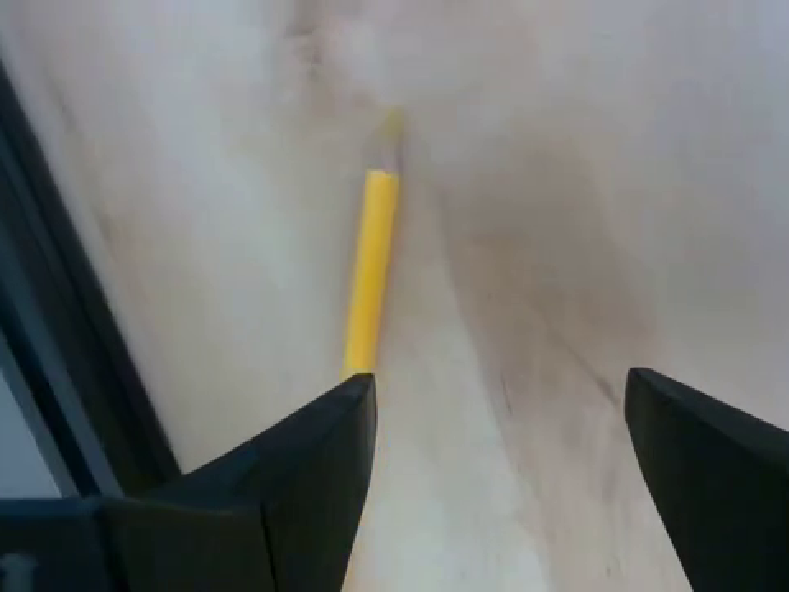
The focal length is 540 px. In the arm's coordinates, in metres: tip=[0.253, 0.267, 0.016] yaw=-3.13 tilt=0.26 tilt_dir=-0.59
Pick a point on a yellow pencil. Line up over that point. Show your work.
Yellow pencil: at (383, 173)
Going straight down, the gripper lands at: (510, 361)
Error right in the image ≈ -0.029 m
Error up in the image ≈ 0.045 m
Image right, in the arm's axes = (cos(yaw), sin(yaw)) = (cos(-3.13), sin(-3.13)) = (-1.000, -0.012)
Image up, in the arm's axes = (-sin(yaw), cos(yaw)) = (0.012, -1.000)
Move = error right × image right + error up × image up = -0.029 × (-1.000, -0.012) + 0.045 × (0.012, -1.000) = (0.030, -0.045) m
Target = tip + move = (0.253, 0.267) + (0.030, -0.045) = (0.283, 0.222) m
Length of the move = √(0.030² + (-0.045)²) = 0.054 m
Lined up before moving (within 0.02 m)? 0.054 ≥ 0.02, so no
